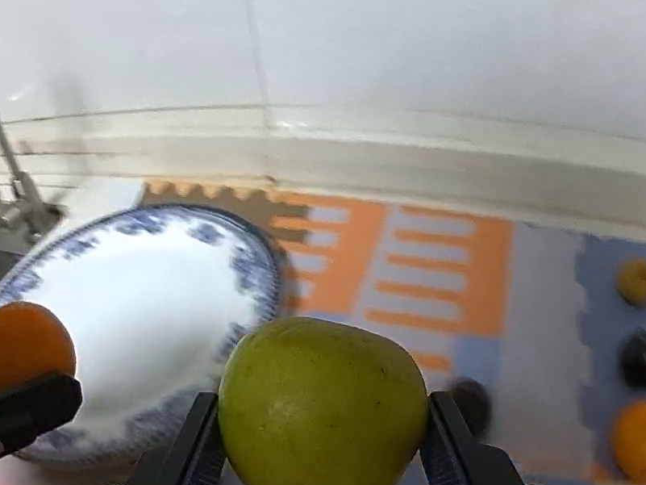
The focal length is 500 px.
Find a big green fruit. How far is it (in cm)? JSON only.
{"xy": [322, 407], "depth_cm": 9.3}
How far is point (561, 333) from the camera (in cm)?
25.1
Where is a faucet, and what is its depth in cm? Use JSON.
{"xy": [26, 207], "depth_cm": 39.4}
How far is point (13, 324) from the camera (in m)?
0.146
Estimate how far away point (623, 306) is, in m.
0.258
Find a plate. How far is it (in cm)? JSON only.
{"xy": [156, 291], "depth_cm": 30.8}
